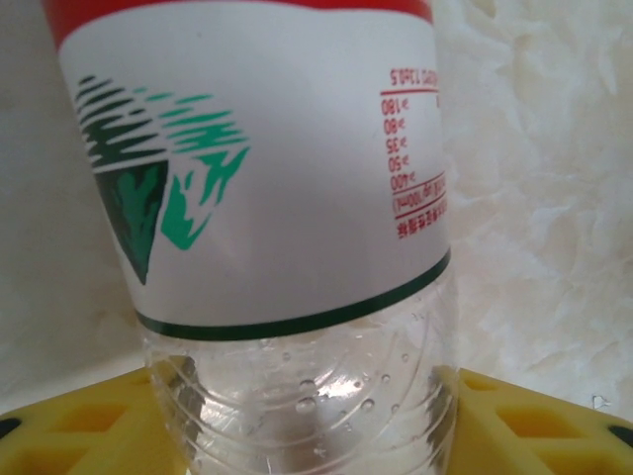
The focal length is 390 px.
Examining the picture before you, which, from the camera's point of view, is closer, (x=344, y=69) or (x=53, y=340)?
(x=344, y=69)

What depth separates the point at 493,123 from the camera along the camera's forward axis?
0.446ft

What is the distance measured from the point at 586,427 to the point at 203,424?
0.210ft

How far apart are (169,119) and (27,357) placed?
7.9 cm

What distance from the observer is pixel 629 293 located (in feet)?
0.593

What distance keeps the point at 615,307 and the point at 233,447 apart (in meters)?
0.192

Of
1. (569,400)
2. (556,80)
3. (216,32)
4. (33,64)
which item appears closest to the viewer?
(216,32)

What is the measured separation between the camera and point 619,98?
157 millimetres

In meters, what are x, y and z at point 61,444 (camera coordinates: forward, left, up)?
(0.058, 0.037, -0.031)

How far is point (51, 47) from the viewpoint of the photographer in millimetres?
87

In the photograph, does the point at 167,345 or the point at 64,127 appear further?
the point at 64,127

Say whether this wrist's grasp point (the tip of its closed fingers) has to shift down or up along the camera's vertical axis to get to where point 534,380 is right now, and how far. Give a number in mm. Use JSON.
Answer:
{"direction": "down", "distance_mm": 26}

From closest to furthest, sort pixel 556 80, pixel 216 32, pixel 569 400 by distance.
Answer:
1. pixel 216 32
2. pixel 556 80
3. pixel 569 400

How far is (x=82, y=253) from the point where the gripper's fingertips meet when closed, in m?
0.065

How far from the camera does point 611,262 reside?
0.173 meters

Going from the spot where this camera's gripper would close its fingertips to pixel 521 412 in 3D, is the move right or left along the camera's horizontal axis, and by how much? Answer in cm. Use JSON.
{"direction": "right", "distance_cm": 3.8}

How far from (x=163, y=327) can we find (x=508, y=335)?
141mm

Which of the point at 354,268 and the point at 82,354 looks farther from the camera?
the point at 82,354

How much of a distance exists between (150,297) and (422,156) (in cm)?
5.1

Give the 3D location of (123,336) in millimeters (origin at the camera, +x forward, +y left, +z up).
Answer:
(102, 49, -25)

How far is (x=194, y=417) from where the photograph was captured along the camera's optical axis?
67 mm

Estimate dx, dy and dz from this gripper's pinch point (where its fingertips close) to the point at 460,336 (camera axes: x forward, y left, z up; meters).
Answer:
(0.052, -0.056, -0.002)

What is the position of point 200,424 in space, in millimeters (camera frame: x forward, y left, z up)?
(67, 19, -32)

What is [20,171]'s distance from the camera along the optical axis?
0.088 meters

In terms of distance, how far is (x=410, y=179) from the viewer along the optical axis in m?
0.063

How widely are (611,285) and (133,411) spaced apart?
20.0 cm

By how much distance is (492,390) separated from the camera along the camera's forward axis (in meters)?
0.076
